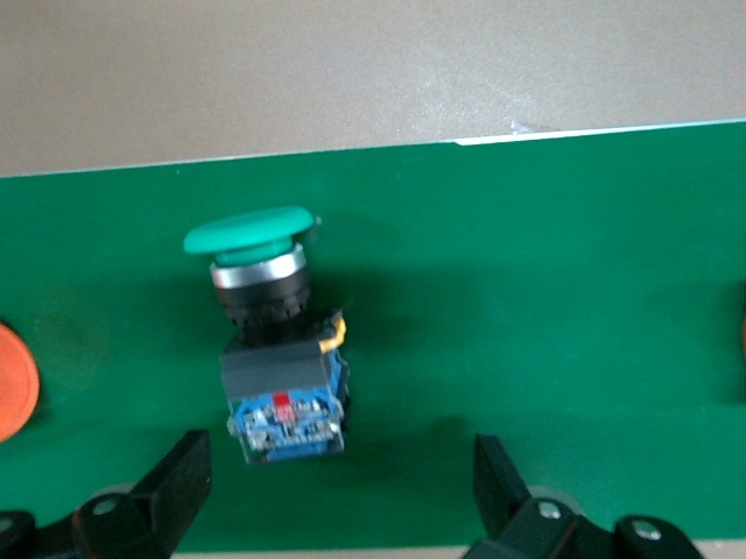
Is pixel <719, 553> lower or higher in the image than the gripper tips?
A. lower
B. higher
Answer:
A. lower
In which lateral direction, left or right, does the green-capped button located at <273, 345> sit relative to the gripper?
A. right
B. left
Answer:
B. left
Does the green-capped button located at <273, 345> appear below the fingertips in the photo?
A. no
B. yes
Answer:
A. no
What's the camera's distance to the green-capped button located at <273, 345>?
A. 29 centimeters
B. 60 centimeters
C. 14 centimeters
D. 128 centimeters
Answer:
C. 14 centimeters
